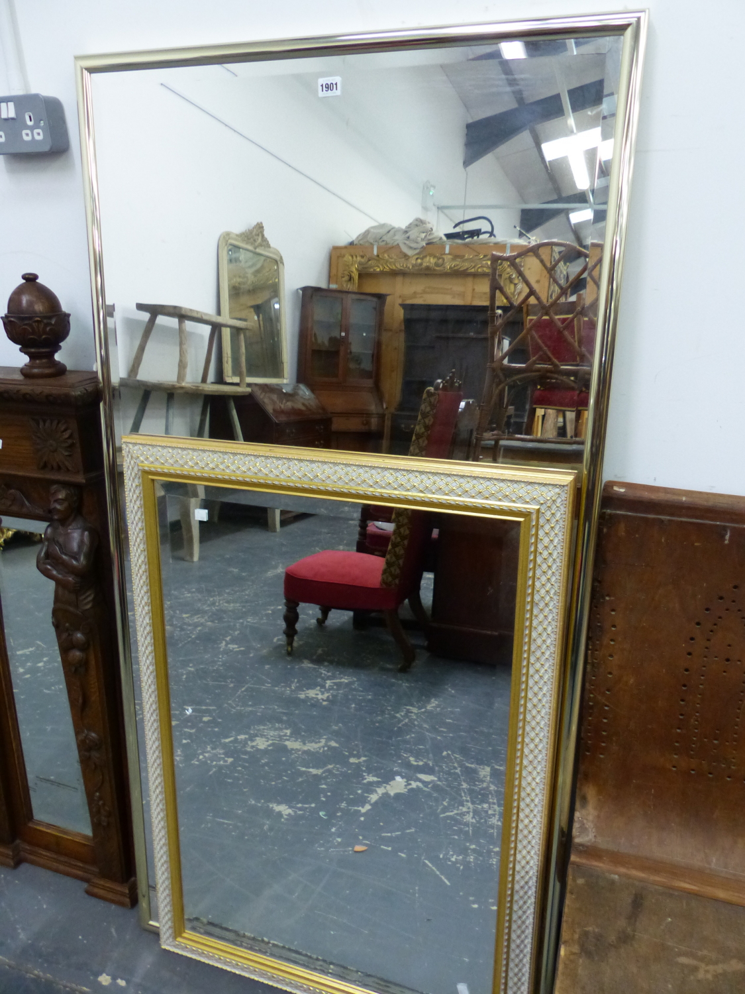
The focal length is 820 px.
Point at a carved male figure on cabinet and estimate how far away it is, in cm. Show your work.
Position in the image: (69, 552)
Edge pixels: (63, 484), (73, 608)
Apparent span = √((73 − 63)² + (608 − 484)²) = 124 px
Actual span ≈ 20.0 cm
Depth = focal length × actual span / apparent span = 820 × 20.0 / 124 = 132.3 cm
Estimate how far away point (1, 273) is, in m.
1.345
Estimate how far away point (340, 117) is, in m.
1.070
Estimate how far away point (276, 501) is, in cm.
120.1
